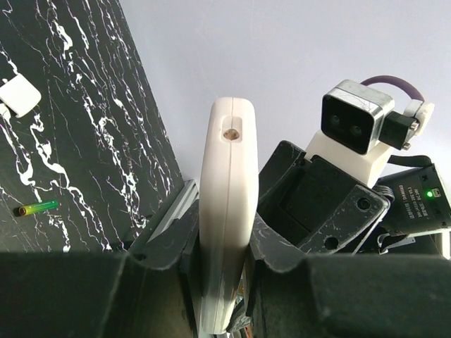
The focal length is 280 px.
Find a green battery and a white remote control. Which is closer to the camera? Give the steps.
Green battery: pixel (29, 209), depth ≈ 29.5 cm
White remote control: pixel (229, 177), depth ≈ 7.5 cm
Comparison: 7.5 < 29.5
Closer: white remote control
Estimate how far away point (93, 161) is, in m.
0.427
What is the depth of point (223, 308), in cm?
10.8
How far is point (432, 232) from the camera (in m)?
0.234
